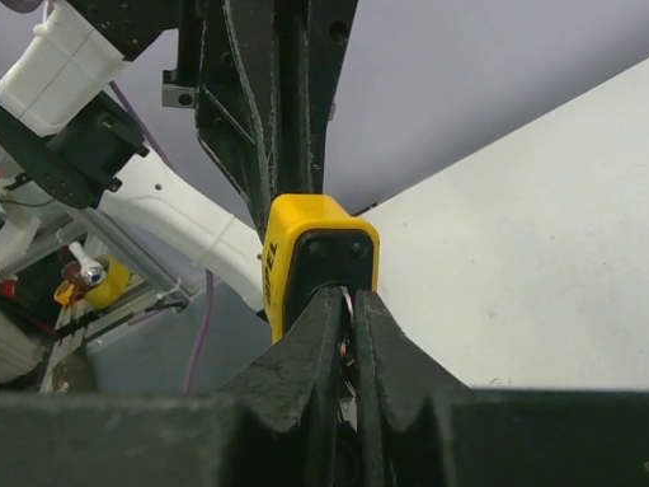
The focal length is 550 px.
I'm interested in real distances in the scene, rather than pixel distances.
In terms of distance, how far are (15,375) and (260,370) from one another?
2.785 meters

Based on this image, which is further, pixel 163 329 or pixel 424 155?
pixel 163 329

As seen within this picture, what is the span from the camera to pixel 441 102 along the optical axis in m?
0.801

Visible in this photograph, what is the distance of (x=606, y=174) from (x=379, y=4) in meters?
0.360

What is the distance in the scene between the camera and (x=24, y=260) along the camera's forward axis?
1320mm

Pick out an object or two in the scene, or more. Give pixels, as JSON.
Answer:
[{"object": "key", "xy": [344, 313]}]

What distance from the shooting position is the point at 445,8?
2.361 ft

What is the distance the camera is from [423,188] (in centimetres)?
81.6

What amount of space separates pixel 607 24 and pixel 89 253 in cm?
94.4

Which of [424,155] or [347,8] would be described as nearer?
[347,8]

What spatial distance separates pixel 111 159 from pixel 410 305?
1.232 ft

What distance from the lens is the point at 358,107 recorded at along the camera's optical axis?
2.586ft

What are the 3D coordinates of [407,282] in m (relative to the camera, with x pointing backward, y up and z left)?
(-0.705, -0.050, -0.107)

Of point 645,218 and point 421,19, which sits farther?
point 421,19

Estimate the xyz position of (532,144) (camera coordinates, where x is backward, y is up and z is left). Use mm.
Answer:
(-759, 140, -295)

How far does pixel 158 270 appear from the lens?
34.58 inches

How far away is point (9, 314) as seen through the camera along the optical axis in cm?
242.6

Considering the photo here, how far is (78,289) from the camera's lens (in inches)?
40.13
